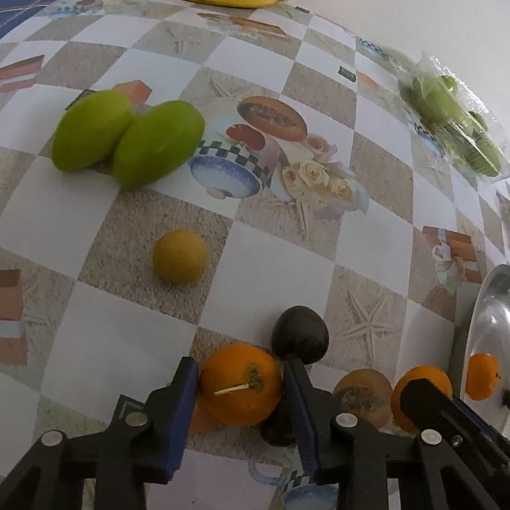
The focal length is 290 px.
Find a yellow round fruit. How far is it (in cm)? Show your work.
Position in the image: (180, 257)
Opposite edges: (152, 257), (209, 257)
Span in pixels = 209 - 152 = 57 px
Real span ≈ 2.7 cm
Depth = focal length × real span / span in pixels = 290 × 2.7 / 57 = 13.7 cm
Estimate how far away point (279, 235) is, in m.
0.16
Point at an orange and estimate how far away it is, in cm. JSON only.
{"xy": [240, 384], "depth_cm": 11.1}
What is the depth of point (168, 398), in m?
0.09
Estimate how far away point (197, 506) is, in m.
0.12
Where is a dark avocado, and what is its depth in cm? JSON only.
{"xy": [300, 340], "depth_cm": 13.2}
